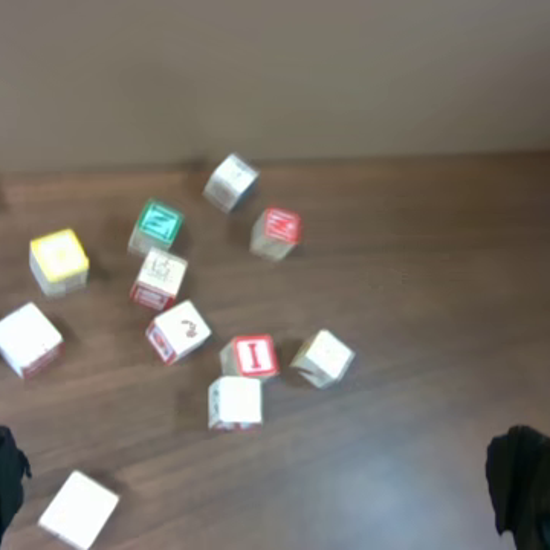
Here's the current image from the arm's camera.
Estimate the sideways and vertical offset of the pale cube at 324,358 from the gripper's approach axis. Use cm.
Move the gripper 5.0 cm right and 16.0 cm down.

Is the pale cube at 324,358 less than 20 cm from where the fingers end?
no

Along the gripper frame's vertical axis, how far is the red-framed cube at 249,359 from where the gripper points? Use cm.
Shift 14.4 cm down.

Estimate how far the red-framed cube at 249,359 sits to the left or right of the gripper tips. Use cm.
Around 0.9 cm left.

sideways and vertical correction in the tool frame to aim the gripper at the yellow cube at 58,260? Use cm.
It's 14.1 cm left and 6.9 cm down.

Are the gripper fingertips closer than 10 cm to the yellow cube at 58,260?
no

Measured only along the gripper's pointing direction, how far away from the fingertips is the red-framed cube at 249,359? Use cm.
23.1 cm more.

